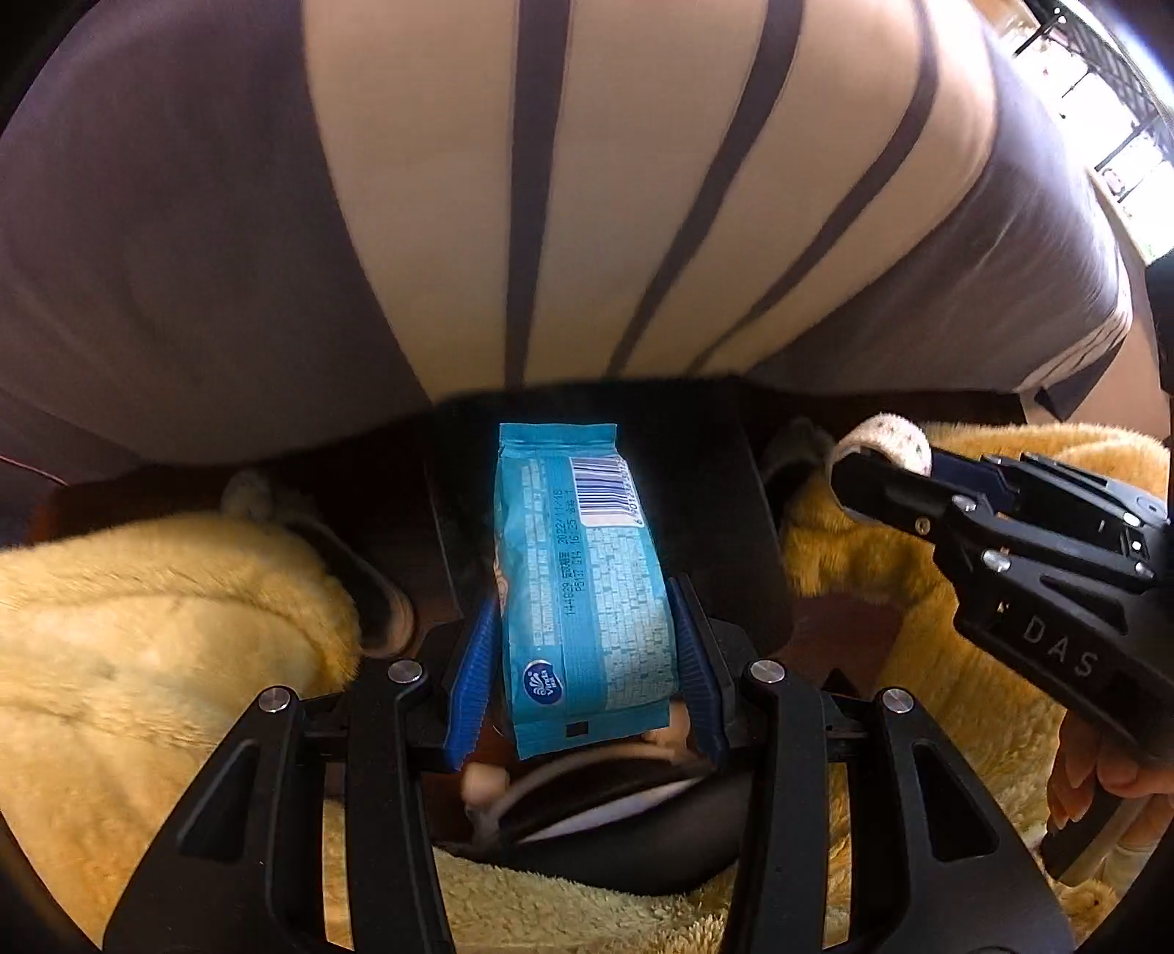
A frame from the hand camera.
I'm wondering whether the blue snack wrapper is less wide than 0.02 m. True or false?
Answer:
False.
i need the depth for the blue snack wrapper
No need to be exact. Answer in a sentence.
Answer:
I'd estimate 0.10 m.
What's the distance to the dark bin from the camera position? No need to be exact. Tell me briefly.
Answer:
0.27 m or so.
